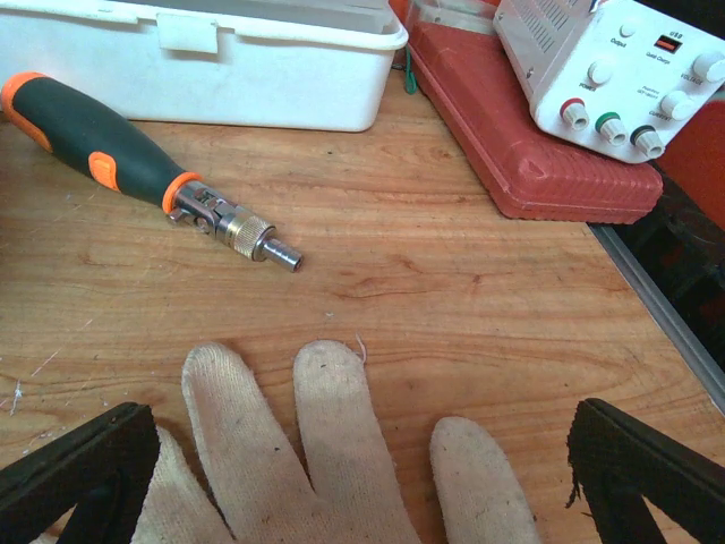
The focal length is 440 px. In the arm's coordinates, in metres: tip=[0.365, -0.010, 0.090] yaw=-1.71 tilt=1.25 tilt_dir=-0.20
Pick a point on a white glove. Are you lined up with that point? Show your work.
White glove: pixel (267, 501)
Spot straight below the gripper: (323, 514)
Offset right in the image ~ -0.019 m
Offset up in the image ~ 0.002 m
Image right, in the arm's axes = (cos(yaw), sin(yaw)) = (cos(-1.71), sin(-1.71)) = (-0.139, -0.990)
Image up, in the arm's axes = (-sin(yaw), cos(yaw)) = (0.990, -0.139)
Move = offset right * image right + offset up * image up = -0.019 * (-0.139, -0.990) + 0.002 * (0.990, -0.139) = (0.005, 0.019) m
Target = tip + move = (0.365, -0.010) + (0.005, 0.019) = (0.370, 0.009) m
Length of the move = sqrt(0.005**2 + 0.019**2) = 0.01965 m
Lined up (within 0.02 m)? 0.01965 < 0.02, so yes
